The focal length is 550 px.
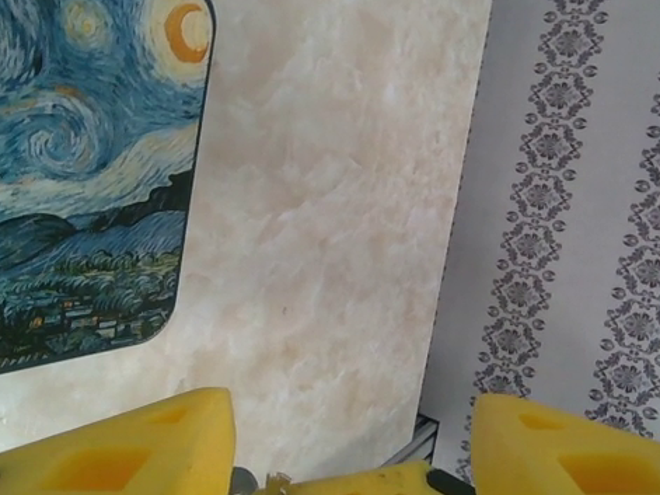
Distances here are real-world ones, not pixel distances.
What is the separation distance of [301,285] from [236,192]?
0.10 meters

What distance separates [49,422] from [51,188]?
0.15 m

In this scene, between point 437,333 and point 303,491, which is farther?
point 437,333

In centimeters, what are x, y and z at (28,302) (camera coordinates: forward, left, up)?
(16.5, 8.8, -1.6)

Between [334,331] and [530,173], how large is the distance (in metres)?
0.34

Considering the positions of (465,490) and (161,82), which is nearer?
(465,490)

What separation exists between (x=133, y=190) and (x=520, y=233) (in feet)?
1.82

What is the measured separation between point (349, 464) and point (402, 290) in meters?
0.17

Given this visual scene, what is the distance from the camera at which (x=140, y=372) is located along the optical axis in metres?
0.30

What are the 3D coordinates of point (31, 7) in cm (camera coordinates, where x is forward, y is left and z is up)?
(14.4, 7.9, 6.3)

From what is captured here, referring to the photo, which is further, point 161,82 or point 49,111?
point 161,82

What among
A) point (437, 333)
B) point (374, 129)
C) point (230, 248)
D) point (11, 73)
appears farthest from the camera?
point (437, 333)

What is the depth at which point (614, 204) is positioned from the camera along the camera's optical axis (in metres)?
0.60

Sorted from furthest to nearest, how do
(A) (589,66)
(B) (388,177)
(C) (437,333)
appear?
(C) (437,333)
(A) (589,66)
(B) (388,177)

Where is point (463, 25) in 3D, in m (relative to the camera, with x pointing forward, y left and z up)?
(0.534, -0.133, 0.221)

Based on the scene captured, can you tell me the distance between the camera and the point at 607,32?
1.930ft

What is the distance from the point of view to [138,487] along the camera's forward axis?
65mm

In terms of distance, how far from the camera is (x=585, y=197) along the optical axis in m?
0.61

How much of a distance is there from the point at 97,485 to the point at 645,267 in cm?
62.9

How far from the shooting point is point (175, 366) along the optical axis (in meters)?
0.32

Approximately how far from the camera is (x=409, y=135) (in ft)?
1.61

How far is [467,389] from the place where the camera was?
703mm

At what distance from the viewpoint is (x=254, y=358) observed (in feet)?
1.25
